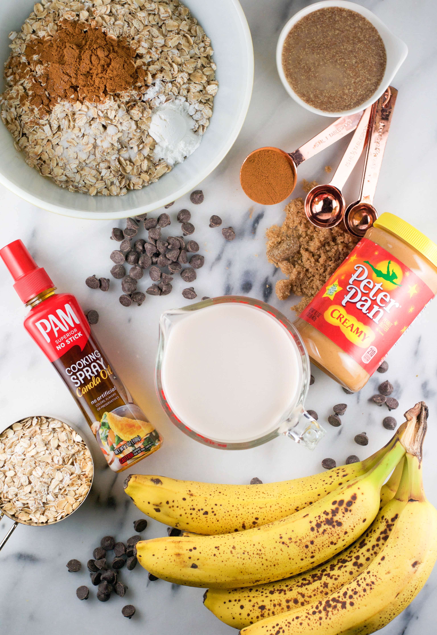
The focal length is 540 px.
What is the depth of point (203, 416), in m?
0.388
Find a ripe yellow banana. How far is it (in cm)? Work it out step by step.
Position in the image: (236, 498)
Edges: (141, 509), (395, 488)
Span in pixels = √((395 − 141)² + (509 − 488)²) = 255 px
Physical span ≈ 17.7 cm
Distance from the camera = focal length × physical span ÷ span in pixels = 540 × 17.7 ÷ 255 = 37.5 cm
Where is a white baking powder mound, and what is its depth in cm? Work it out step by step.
Position in the image: (173, 133)
Edges: (168, 101), (178, 162)
Span in pixels = √((178 − 168)² + (162 − 101)²) = 62 px
Physical span ≈ 4.6 cm
Distance from the camera = focal length × physical span ÷ span in pixels = 540 × 4.6 ÷ 62 = 40.1 cm
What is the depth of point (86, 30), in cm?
38.3
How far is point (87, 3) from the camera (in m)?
0.388
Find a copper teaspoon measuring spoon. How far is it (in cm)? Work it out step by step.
Position in the image: (372, 167)
Edges: (355, 235), (390, 87)
Span in pixels = √((390 − 355)² + (235 − 87)²) = 152 px
Physical span ≈ 12.0 cm
Distance from the camera = focal length × physical span ÷ span in pixels = 540 × 12.0 ÷ 152 = 42.6 cm
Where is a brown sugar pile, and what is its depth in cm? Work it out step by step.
Position in the image: (305, 254)
Edges: (300, 312), (303, 200)
Span in pixels = √((303 − 300)² + (312 − 200)²) = 112 px
Physical span ≈ 9.0 cm
Distance from the camera = focal length × physical span ÷ span in pixels = 540 × 9.0 ÷ 112 = 43.4 cm
